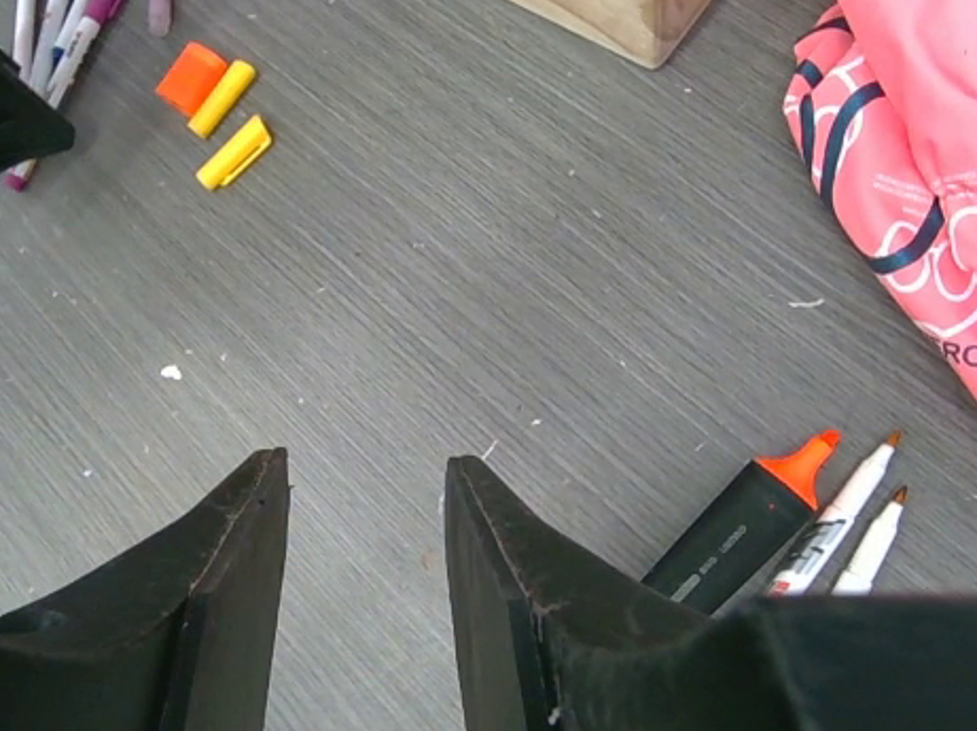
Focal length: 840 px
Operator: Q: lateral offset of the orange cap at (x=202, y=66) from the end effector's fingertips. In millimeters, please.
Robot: 83 mm left.
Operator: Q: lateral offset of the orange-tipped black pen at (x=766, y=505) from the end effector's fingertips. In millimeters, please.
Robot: 139 mm right.
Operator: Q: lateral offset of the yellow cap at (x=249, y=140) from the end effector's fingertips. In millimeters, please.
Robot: 58 mm left.
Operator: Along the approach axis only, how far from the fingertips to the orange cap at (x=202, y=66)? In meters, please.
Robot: Around 0.293 m.
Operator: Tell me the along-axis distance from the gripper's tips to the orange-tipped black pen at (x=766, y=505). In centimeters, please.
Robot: Around 6.9 cm.
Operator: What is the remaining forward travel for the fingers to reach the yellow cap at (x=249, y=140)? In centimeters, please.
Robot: Around 25.4 cm.
